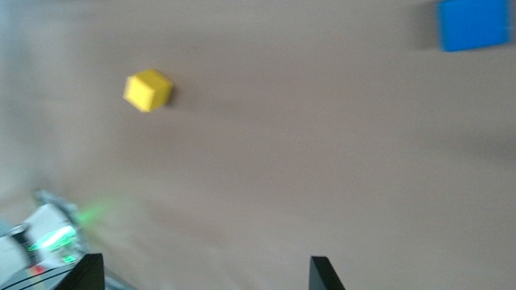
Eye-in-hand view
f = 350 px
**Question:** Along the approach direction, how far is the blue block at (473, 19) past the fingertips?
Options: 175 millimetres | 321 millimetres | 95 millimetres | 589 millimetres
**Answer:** 175 millimetres

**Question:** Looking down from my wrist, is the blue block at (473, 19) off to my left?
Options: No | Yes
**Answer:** No

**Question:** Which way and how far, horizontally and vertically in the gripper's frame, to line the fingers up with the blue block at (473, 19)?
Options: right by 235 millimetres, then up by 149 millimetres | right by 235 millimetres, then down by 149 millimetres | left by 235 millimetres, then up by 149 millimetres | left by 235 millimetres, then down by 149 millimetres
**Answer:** right by 235 millimetres, then up by 149 millimetres

